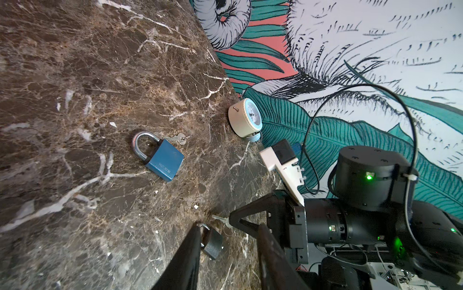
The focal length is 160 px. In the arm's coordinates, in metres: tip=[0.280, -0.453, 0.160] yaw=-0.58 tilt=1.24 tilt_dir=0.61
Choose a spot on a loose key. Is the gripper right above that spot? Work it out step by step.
Loose key: pixel (179, 139)
Spot straight below the gripper: (126, 248)
Offset right in the picture ≈ 0.034 m
Offset up in the picture ≈ 0.147 m
Picture right, in the arm's axes = (cos(yaw), sin(yaw)) = (cos(-0.58), sin(-0.58)) = (0.836, -0.548)
Picture up, in the arm's axes = (-sin(yaw), cos(yaw)) = (0.548, 0.836)
Move = offset right × picture right + offset up × picture up = 0.034 × (0.836, -0.548) + 0.147 × (0.548, 0.836) = (0.109, 0.104) m
Goal = tip + move = (0.280, -0.453) + (0.109, 0.104) = (0.389, -0.349) m
Length of the move = √(0.109² + 0.104²) = 0.151 m
Lined up (within 0.02 m)? 0.151 ≥ 0.02, so no
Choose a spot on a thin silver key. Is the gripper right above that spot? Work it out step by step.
Thin silver key: pixel (220, 218)
Spot straight below the gripper: (126, 248)
Offset right in the picture ≈ 0.138 m
Offset up in the picture ≈ 0.046 m
Picture right, in the arm's axes = (cos(yaw), sin(yaw)) = (cos(-0.58), sin(-0.58)) = (0.836, -0.548)
Picture up, in the arm's axes = (-sin(yaw), cos(yaw)) = (0.548, 0.836)
Move = offset right × picture right + offset up × picture up = 0.138 × (0.836, -0.548) + 0.046 × (0.548, 0.836) = (0.141, -0.037) m
Goal = tip + move = (0.280, -0.453) + (0.141, -0.037) = (0.421, -0.490) m
Length of the move = √(0.141² + (-0.037)²) = 0.146 m
Lined up (within 0.02 m)? 0.146 ≥ 0.02, so no
